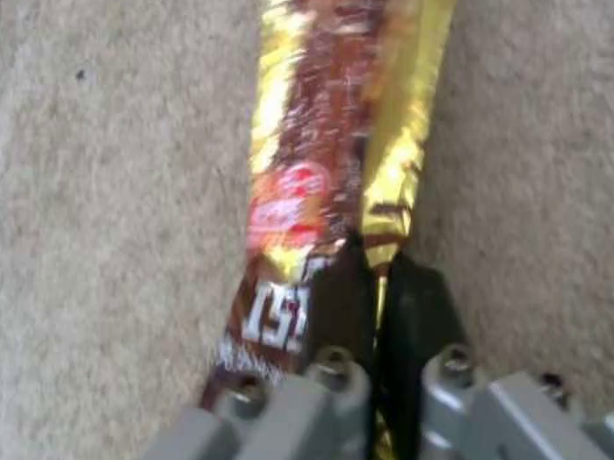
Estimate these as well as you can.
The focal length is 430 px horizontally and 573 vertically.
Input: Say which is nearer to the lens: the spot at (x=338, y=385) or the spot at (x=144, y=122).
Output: The spot at (x=338, y=385) is closer to the camera.
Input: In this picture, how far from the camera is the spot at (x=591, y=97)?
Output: Close to 0.124 m.
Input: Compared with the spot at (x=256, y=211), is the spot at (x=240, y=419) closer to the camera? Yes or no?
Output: yes
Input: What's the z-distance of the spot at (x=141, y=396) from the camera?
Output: Depth: 0.163 m.
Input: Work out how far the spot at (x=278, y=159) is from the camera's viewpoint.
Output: It's roughly 0.140 m from the lens.
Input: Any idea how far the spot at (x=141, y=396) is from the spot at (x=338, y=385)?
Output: Just about 0.105 m.
